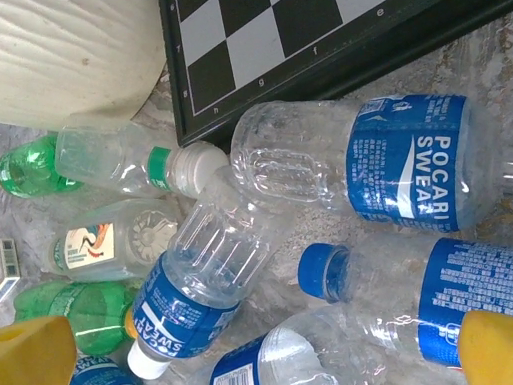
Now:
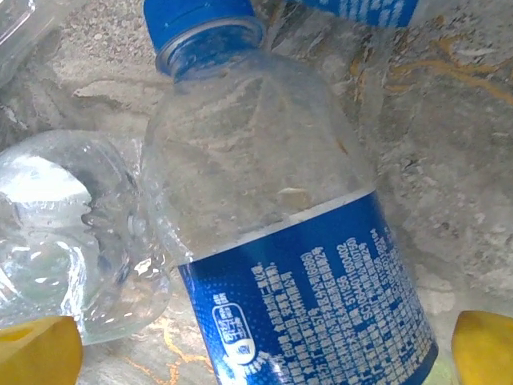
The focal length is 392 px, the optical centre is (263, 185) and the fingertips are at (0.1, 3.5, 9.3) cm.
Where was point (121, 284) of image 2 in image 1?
out of view
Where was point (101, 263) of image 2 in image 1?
[344, 383]
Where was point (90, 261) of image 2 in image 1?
[340, 382]
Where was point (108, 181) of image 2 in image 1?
[333, 337]
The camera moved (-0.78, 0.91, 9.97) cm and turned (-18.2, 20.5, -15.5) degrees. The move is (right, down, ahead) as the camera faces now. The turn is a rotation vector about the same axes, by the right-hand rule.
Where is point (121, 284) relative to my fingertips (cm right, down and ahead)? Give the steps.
Match in image 1: out of view, so can't triangulate
Depth by eye ≈ 10.8 cm
Right of the camera = (x - centre x) · depth / focal length = (121 - 263) · 10.8 / 392 = -3.9 cm
Down from the camera = (y - centre y) · depth / focal length = (284 - 185) · 10.8 / 392 = 2.7 cm
Offset = (right, down, depth) - fingertips = (-3.9, 2.7, 10.8) - (0.1, 3.5, 9.3) = (-4.0, -0.8, 1.5) cm
Would closing now pinch that exact spot? no
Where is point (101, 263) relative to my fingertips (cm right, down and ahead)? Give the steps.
Match in image 1: (344, 383)
Lens distortion: small
Without the rotation = (344, 383) rotated by (18.2, -20.5, 15.5) degrees = (167, 240)
Disparity in x = 167 - 101 = 66 px
Pixels from centre = 167 - 263 = -96 px
Depth = (focal length · move right - pixels from centre · move ahead) / disparity = (392 · (-0.78) - (-96) · 9.97) / 66 = (-305.76 - (-957.12)) / 66 = 651.36 / 66 = 9.9 cm
Right of the camera = (x - centre x) · depth / focal length = (101 - 263) · 9.9 / 392 = -4.1 cm
Down from the camera = (y - centre y) · depth / focal length = (263 - 185) · 9.9 / 392 = 2.0 cm
Offset = (right, down, depth) - fingertips = (-4.1, 2.0, 9.9) - (0.1, 3.5, 9.3) = (-4.2, -1.5, 0.6) cm
Would closing now pinch that exact spot? maybe
